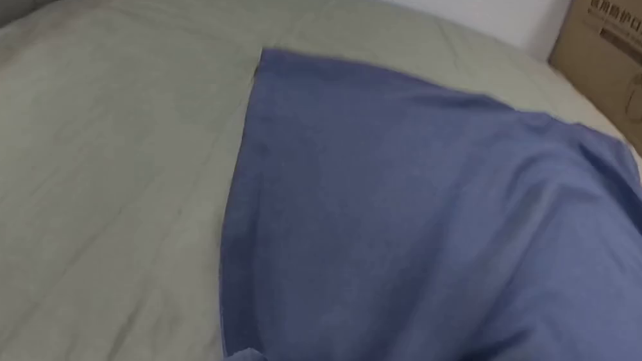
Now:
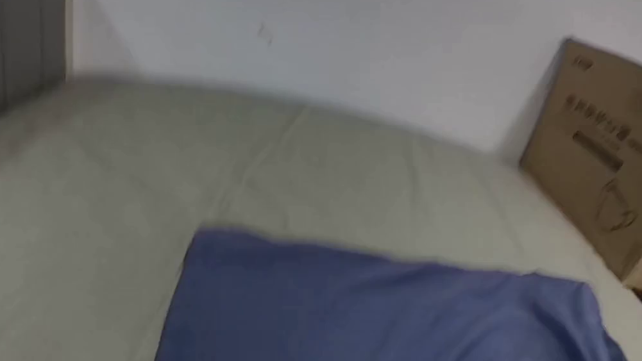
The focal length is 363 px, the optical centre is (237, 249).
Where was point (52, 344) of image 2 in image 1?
[131, 133]
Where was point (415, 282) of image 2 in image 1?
[472, 108]
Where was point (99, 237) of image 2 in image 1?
[163, 64]
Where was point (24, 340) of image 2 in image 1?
[99, 134]
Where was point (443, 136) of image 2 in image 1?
[473, 28]
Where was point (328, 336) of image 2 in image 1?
[403, 132]
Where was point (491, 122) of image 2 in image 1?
[519, 17]
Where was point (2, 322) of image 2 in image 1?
[73, 126]
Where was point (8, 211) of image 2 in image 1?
[63, 59]
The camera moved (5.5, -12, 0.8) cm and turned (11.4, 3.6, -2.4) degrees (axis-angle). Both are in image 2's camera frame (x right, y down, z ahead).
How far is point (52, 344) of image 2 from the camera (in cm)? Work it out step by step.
Match in image 1: (131, 133)
Lens distortion: too large to triangulate
Depth: about 27.1 cm
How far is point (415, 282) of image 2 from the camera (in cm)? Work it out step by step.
Match in image 1: (472, 108)
Lens distortion: too large to triangulate
Depth: about 38.8 cm
